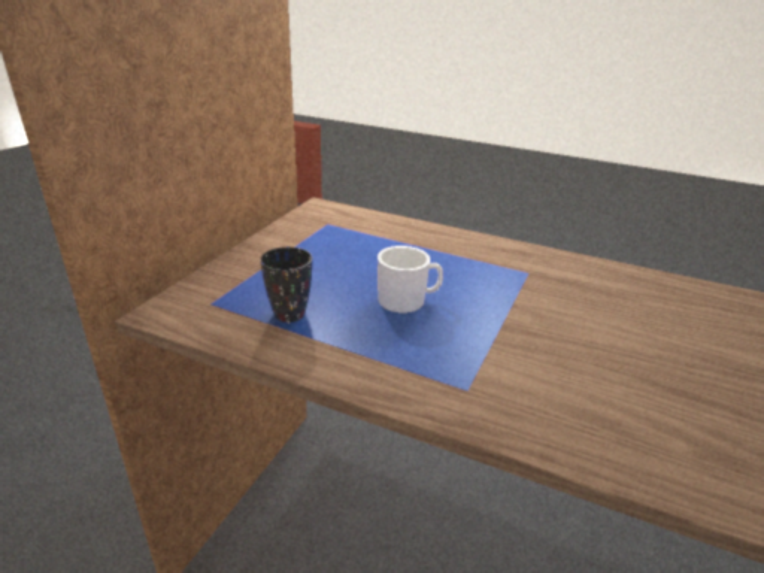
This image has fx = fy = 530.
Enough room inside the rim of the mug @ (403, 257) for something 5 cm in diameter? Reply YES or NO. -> YES
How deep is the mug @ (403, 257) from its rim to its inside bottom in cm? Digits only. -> 9
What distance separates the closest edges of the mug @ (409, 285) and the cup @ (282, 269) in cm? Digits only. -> 13
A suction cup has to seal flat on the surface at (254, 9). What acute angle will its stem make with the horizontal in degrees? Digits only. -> 0
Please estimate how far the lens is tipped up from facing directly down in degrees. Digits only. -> 59
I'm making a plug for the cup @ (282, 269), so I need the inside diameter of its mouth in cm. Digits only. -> 9
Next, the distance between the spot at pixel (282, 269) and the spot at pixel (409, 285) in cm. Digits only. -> 24
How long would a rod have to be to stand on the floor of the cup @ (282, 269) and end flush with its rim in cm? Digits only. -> 11
